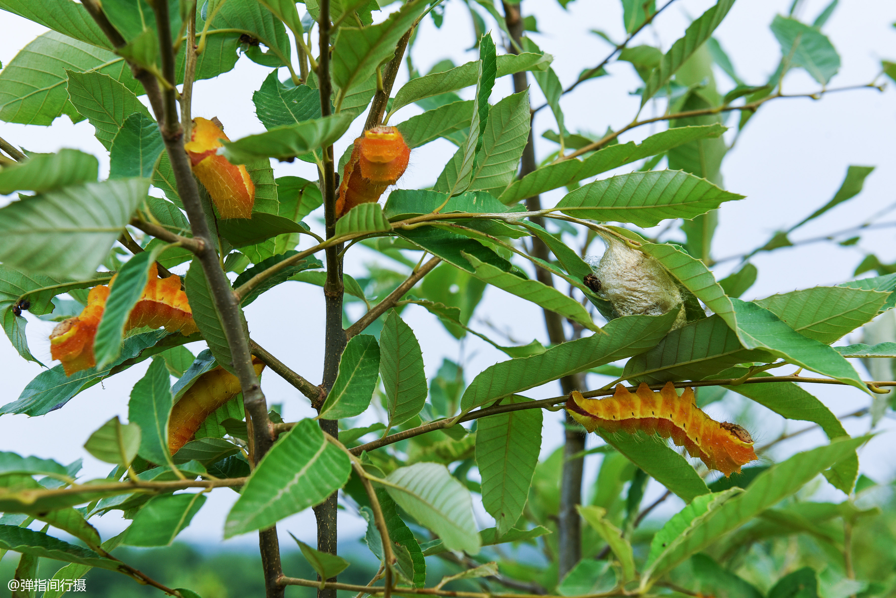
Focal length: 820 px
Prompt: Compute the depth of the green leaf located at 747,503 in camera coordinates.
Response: ~29.4 cm

